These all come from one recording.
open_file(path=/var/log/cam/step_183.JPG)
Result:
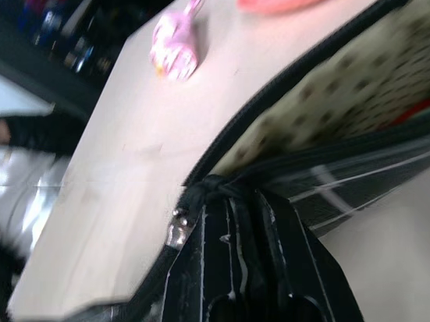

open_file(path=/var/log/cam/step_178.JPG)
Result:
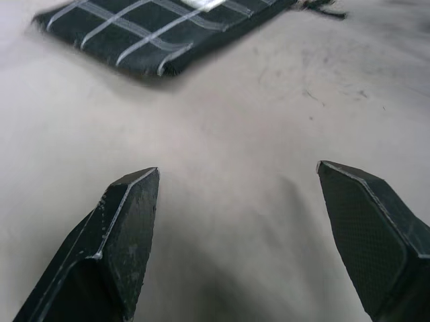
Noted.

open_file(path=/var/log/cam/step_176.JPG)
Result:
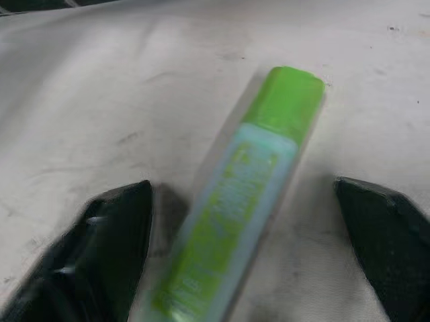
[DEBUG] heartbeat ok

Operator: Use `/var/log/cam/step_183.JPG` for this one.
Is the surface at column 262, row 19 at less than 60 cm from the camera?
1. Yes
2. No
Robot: 1.
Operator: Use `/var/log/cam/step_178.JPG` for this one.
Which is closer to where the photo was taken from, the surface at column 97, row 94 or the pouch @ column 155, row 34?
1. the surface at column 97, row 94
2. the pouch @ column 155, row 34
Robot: 1.
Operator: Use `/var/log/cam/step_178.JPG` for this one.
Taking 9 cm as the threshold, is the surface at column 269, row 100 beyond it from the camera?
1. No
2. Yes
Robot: 2.
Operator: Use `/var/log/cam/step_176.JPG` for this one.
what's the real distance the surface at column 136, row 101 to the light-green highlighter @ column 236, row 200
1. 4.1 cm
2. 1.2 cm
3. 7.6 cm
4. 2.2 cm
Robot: 3.
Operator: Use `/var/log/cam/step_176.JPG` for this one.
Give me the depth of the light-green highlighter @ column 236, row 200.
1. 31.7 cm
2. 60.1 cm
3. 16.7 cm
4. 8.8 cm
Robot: 4.
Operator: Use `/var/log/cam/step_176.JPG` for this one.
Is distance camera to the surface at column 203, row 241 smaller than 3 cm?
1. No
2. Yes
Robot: 1.
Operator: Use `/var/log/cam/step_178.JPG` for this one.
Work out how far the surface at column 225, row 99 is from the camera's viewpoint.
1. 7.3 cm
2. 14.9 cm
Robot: 2.
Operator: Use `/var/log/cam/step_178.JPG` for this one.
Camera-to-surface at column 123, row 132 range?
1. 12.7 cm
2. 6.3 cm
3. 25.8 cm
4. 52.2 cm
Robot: 1.
